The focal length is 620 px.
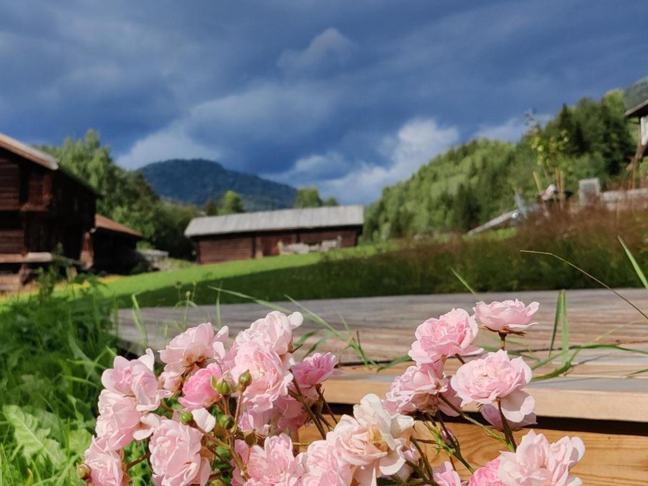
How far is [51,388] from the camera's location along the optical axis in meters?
2.36

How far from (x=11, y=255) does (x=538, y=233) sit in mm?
13409

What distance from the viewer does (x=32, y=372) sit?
272 centimetres

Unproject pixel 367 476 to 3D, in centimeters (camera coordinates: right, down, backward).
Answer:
(4, 24, -63)

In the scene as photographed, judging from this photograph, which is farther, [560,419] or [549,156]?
[549,156]

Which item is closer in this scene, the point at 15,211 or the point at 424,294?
the point at 424,294

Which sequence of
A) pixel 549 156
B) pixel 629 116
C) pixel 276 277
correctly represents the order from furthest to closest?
pixel 629 116 → pixel 549 156 → pixel 276 277

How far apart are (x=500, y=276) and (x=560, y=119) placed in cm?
4404

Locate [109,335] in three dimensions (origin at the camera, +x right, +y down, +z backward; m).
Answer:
(-1.02, 0.44, -2.83)

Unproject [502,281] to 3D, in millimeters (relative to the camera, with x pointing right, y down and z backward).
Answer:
(2013, 456, -7279)

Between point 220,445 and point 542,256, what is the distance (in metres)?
7.29

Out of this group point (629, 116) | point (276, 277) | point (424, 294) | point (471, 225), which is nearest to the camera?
point (424, 294)

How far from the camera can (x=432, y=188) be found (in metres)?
62.3

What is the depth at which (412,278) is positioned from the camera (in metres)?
8.23

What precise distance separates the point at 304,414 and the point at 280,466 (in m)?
0.21

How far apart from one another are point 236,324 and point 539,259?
16.9 feet

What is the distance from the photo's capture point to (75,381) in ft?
8.18

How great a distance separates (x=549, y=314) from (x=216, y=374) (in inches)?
108

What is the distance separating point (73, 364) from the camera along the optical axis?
2.53 meters

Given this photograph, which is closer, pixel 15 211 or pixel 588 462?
pixel 588 462

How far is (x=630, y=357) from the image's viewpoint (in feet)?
6.00

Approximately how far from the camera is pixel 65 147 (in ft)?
137

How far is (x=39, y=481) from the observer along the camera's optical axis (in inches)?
62.6
